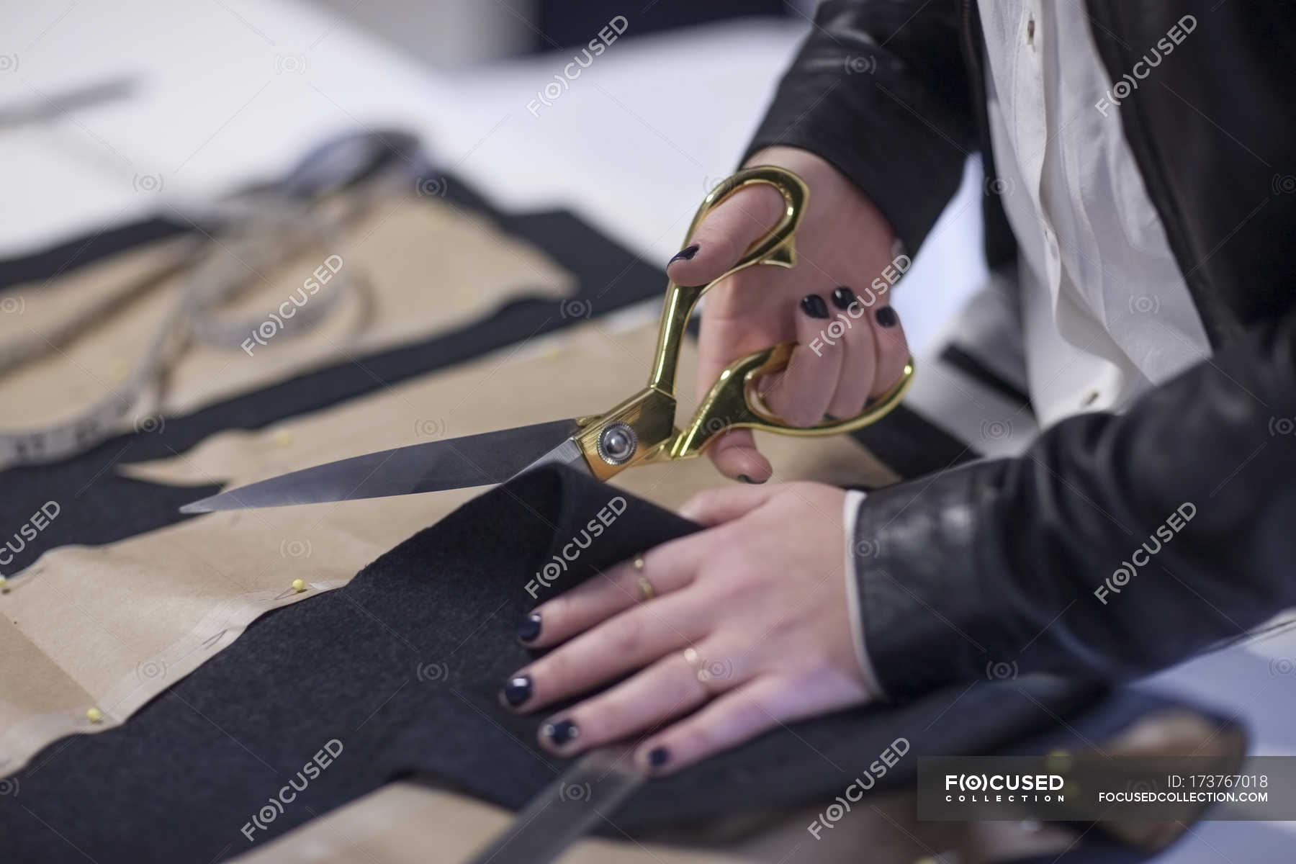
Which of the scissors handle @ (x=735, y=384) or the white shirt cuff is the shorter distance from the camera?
The white shirt cuff
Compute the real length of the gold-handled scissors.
9.7 inches
